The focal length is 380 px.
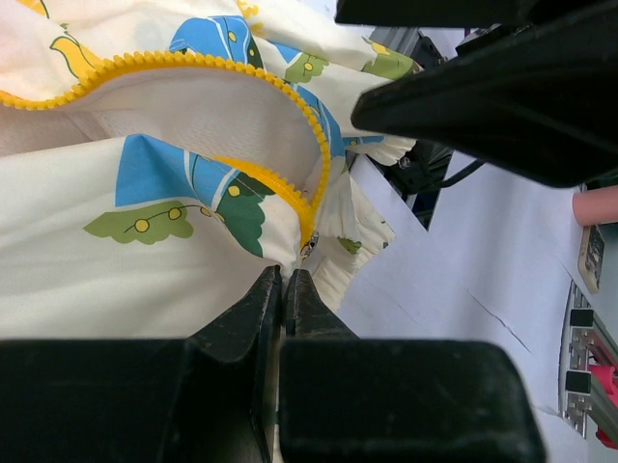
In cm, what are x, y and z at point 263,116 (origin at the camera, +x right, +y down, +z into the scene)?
(-1.6, -4.8, 15.3)

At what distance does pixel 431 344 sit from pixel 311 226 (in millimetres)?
123

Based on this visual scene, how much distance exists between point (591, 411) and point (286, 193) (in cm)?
70.4

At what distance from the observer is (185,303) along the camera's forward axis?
177mm

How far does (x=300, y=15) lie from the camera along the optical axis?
0.847 ft

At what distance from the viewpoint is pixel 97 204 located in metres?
0.146

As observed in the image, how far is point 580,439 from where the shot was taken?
575 mm

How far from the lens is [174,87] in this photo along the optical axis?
0.484 ft

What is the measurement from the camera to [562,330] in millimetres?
604

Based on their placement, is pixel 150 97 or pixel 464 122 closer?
pixel 464 122

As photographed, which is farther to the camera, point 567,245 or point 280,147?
point 567,245

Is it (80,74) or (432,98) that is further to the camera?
(80,74)

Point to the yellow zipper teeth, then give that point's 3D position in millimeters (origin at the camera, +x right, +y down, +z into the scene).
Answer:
(323, 149), at (9, -35, 155)

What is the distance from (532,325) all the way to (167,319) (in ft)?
1.782

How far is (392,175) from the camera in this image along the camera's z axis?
374 mm

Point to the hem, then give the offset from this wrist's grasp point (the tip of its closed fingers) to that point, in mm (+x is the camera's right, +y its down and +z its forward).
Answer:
[372,245], offset (58, -9, 133)

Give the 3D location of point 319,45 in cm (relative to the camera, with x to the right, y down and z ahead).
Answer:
(1.2, -13.0, 25.9)

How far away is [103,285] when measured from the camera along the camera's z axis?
0.158 metres
